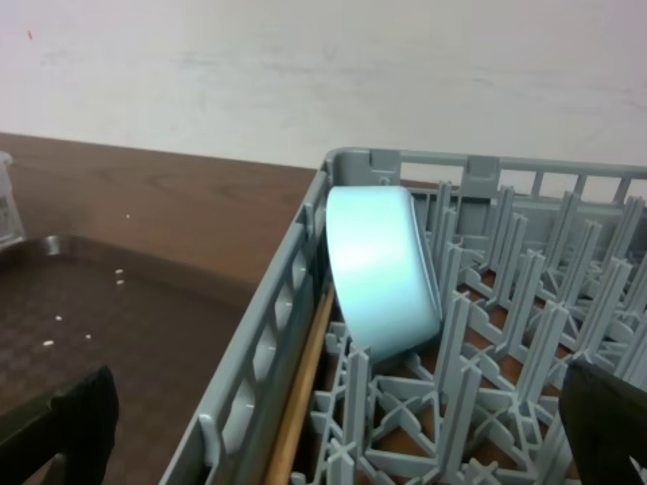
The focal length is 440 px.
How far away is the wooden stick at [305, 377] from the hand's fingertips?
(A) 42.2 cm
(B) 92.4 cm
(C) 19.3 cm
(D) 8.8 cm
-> C
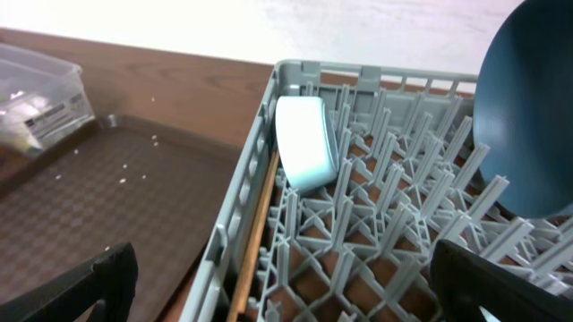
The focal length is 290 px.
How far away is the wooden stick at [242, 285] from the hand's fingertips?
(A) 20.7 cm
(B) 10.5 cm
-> A
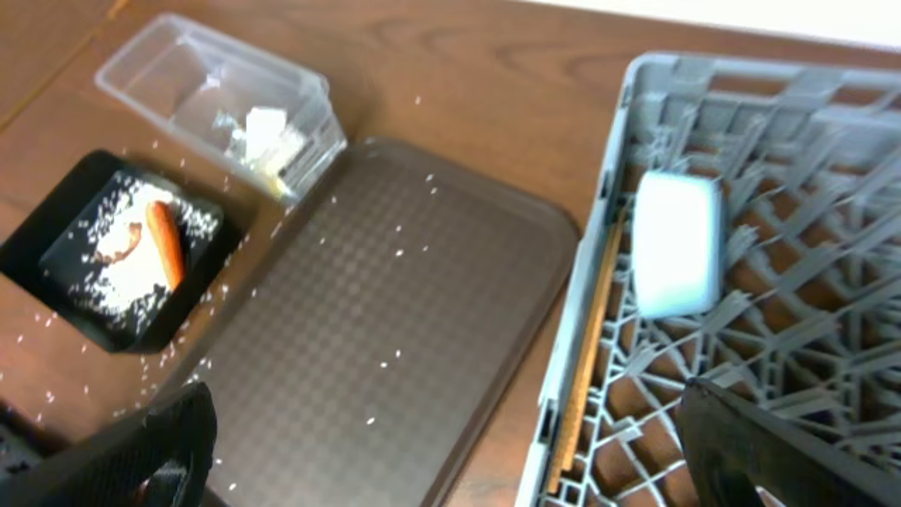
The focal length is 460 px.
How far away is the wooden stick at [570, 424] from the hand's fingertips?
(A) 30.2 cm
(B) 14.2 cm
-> A
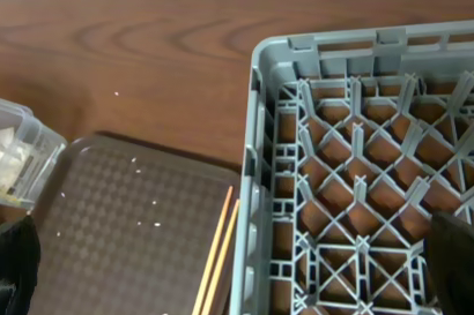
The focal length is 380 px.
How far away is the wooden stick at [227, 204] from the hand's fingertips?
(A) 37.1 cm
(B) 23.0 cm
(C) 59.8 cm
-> A
